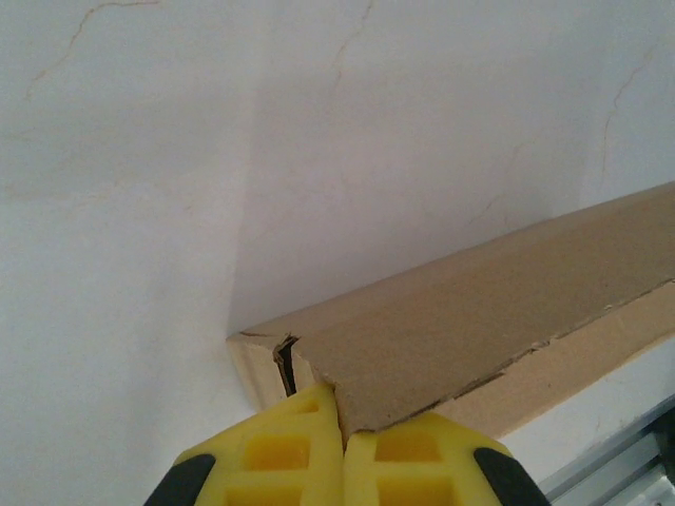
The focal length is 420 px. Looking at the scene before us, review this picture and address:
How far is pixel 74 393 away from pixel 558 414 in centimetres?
35.5

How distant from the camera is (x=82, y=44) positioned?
241mm

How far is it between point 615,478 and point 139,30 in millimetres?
501

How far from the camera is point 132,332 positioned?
9.39 inches

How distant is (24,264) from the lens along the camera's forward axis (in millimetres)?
223

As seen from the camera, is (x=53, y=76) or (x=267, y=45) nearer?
(x=53, y=76)

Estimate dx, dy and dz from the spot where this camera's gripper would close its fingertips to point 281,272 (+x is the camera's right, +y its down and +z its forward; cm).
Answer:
(-3.9, -2.2, 17.8)

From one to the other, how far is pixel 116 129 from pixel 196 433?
0.188 m

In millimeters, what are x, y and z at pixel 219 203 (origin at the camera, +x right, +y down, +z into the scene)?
(-75, -31, 261)

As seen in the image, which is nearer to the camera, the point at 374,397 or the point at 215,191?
the point at 374,397

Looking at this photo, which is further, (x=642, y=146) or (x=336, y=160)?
(x=642, y=146)

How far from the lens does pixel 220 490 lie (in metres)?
0.055

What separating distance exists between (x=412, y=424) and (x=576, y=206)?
0.366 metres

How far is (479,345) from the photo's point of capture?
8.6 centimetres

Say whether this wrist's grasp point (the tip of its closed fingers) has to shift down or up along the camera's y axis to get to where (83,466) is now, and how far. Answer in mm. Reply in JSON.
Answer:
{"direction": "down", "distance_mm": 83}

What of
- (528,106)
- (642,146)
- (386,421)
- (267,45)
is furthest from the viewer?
(642,146)

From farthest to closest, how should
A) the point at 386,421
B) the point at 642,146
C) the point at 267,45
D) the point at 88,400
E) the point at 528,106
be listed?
the point at 642,146 > the point at 528,106 > the point at 267,45 > the point at 88,400 > the point at 386,421

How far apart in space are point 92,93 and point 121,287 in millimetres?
115

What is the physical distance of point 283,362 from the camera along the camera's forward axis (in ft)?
0.405

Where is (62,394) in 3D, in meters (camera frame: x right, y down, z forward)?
(-0.150, 0.078, 0.224)

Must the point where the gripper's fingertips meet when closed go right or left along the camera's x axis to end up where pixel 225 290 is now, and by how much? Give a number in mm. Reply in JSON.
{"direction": "left", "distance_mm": 72}

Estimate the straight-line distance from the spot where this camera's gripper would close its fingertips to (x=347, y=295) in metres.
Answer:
0.181

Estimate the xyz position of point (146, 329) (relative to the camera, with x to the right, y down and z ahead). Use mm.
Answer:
(-112, 45, 241)

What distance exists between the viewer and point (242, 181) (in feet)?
0.878

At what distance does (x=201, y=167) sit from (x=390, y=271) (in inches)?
5.75

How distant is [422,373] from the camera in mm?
79

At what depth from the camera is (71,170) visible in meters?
0.234
